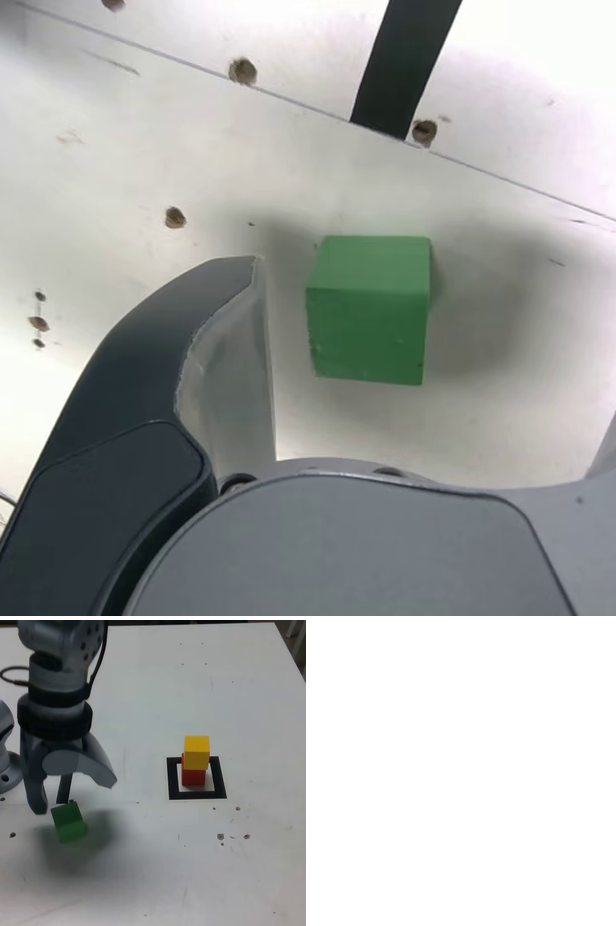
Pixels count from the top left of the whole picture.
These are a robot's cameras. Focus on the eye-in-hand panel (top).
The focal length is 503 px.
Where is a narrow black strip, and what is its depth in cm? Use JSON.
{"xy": [402, 64], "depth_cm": 15.6}
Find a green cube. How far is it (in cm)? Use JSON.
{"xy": [370, 311], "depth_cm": 16.5}
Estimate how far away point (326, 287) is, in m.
0.167
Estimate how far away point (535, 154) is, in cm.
16.1
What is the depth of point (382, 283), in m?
0.165
